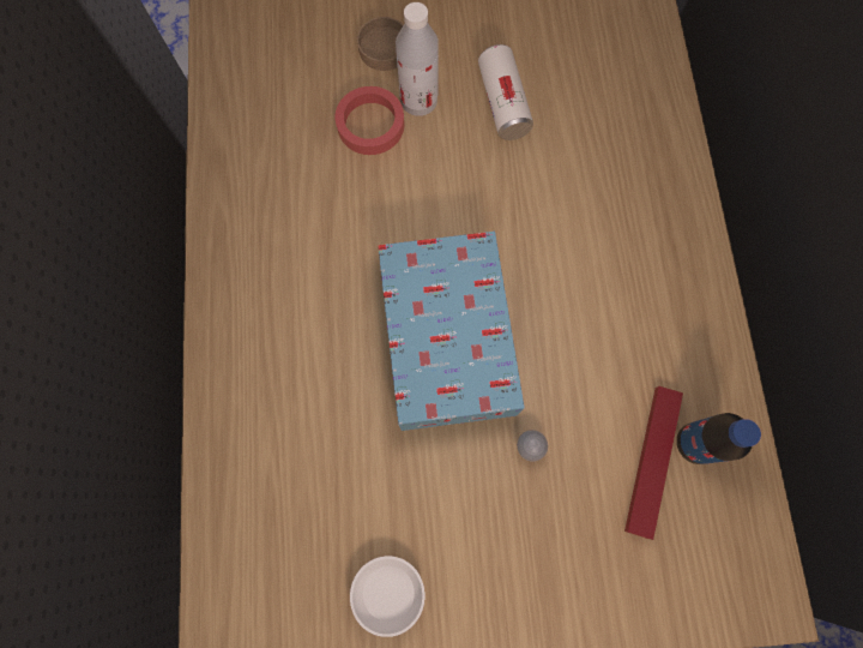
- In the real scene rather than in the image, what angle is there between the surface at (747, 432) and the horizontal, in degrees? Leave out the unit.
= 0
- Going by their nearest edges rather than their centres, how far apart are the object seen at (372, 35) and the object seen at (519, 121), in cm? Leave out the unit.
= 11.0
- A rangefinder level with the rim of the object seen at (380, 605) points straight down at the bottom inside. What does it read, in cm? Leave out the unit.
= 2.2
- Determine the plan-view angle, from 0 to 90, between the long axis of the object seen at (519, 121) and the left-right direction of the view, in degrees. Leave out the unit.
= 78
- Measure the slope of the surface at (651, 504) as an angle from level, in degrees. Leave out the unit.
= 0
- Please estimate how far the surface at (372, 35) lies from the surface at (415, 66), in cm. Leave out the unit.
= 19.3
